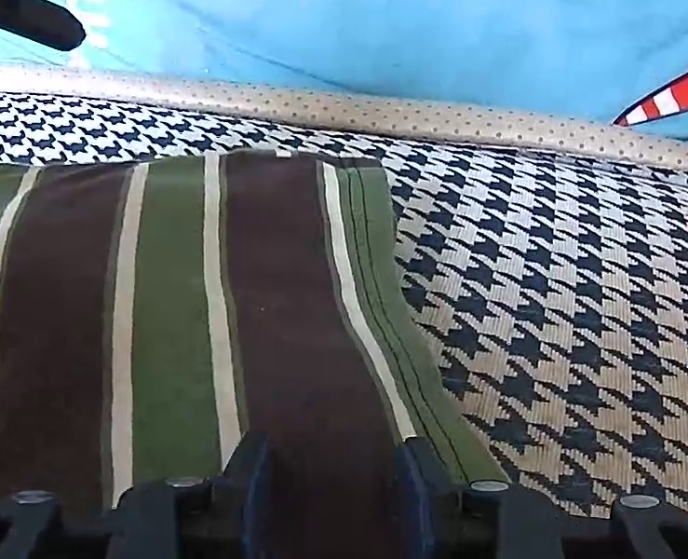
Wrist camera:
How far from the camera would you say the striped garment at (179,320) is?
In this image, the depth of the striped garment at (179,320) is roughly 8.1 in.
Which has more distance from the camera: the spot at pixel (396,414) or the spot at pixel (168,126)?
Between the spot at pixel (168,126) and the spot at pixel (396,414), the one lying at greater depth is the spot at pixel (168,126).
Am I right that the spot at pixel (270,100) is closer to the camera than the spot at pixel (66,552), or not? Reply YES or NO.
NO.
